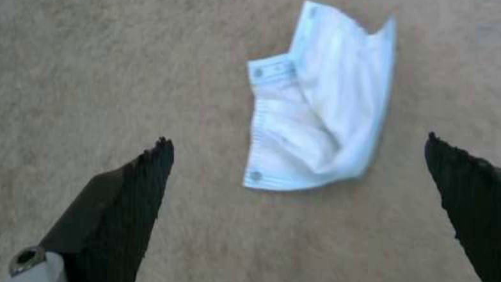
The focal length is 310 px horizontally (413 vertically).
6 cm wide hole, the crumpled white tissue at (321, 106) pass or not
=> no
camera to the crumpled white tissue at (321, 106) distance pls
Measure in centimeters. No need to be exact.
=> 22
